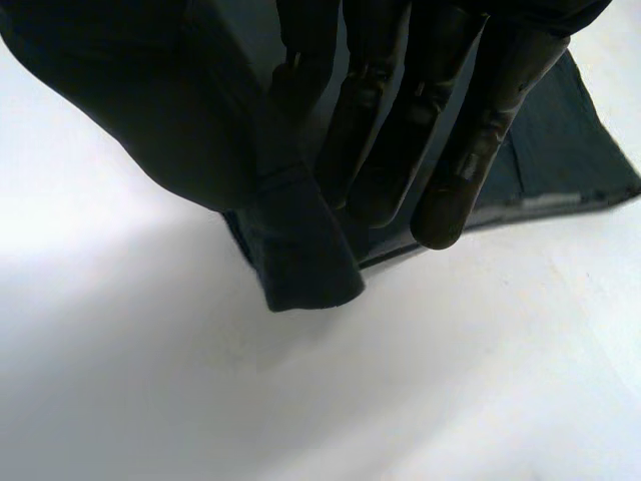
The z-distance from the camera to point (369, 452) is 19.9 centimeters.
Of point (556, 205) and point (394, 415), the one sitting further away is point (556, 205).
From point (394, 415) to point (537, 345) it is 11.6 centimeters.
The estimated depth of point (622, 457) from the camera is 24.9 centimeters.
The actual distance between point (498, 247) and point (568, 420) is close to 11.7 centimeters.
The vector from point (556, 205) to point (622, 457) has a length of 17.5 centimeters.
